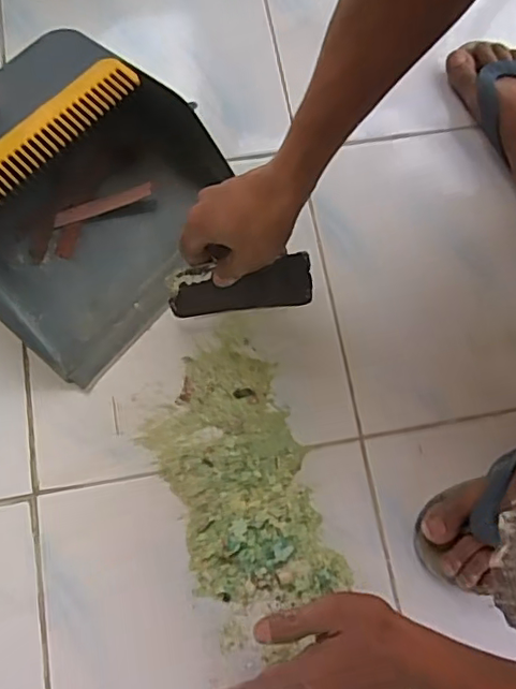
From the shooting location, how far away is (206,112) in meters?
0.638

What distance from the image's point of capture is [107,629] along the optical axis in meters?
0.535

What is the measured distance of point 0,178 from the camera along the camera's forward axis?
0.512 m

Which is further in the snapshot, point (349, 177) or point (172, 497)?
point (349, 177)

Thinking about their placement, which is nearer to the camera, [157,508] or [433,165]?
[157,508]

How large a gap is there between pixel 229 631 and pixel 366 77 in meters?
0.459

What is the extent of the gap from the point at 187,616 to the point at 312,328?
27.8 cm

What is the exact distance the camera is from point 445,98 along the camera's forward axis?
63.6cm

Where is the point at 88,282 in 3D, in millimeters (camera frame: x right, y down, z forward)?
(-165, -61, 579)

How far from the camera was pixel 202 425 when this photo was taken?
1.889 ft

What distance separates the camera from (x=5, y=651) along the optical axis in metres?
0.532

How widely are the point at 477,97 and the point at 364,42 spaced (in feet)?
1.043

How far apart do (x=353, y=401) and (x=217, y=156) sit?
27.1 centimetres

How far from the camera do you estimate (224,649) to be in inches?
21.27

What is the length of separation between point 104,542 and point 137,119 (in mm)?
381

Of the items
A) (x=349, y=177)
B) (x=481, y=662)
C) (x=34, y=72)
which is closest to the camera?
(x=481, y=662)

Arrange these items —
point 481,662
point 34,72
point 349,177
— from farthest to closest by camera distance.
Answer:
point 349,177, point 34,72, point 481,662

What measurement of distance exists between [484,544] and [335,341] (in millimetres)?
213

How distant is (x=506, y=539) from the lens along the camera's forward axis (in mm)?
286

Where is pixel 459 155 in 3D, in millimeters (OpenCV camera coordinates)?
(215, -204, 634)

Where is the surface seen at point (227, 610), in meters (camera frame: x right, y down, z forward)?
(-0.027, 0.227, 0.546)

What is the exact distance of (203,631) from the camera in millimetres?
543

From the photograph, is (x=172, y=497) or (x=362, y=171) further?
(x=362, y=171)
